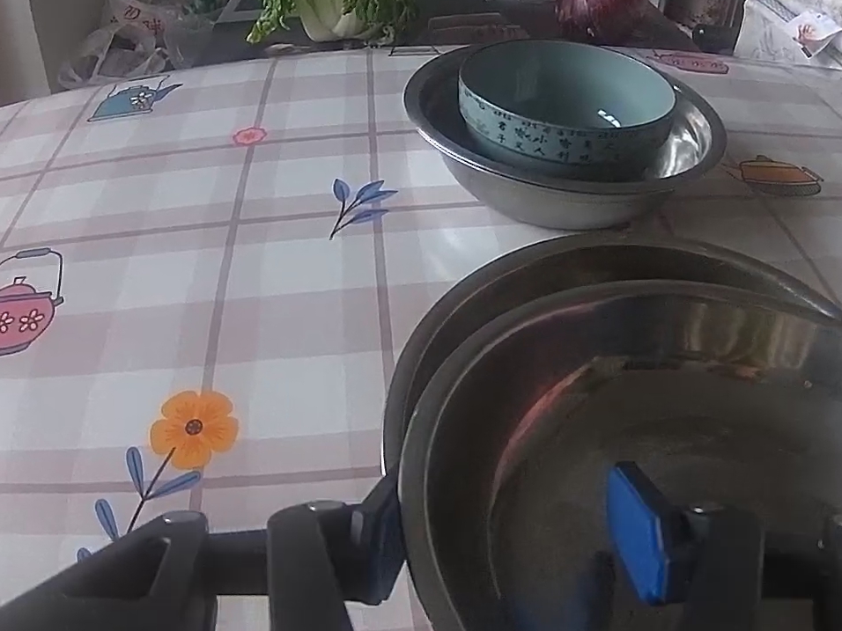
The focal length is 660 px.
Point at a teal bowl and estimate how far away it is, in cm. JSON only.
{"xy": [575, 110], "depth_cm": 36.4}
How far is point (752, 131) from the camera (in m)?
0.434
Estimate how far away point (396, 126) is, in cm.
38.6
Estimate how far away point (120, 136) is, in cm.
36.3
